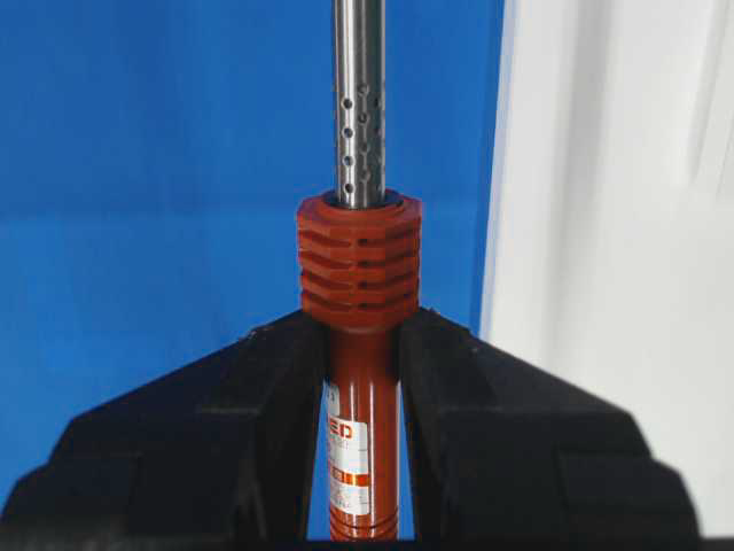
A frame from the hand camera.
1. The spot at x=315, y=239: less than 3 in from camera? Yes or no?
no
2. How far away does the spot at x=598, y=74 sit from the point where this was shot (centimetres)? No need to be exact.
~29 cm
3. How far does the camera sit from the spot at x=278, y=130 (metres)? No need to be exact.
~0.28 m
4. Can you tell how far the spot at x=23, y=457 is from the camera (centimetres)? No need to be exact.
~34 cm
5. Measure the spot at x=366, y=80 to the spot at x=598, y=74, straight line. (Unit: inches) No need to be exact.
~7 in
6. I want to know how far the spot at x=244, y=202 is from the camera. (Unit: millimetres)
~293 mm
